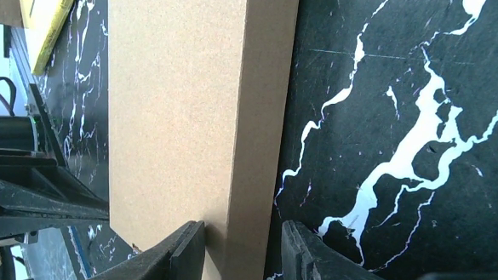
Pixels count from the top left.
* **the thin brown corrugated-cardboard paper box located at (201, 49) offset left or right:** Left 1.6cm
* **tool tip to the thin brown corrugated-cardboard paper box located at (201, 49) along axis:** 5.3cm
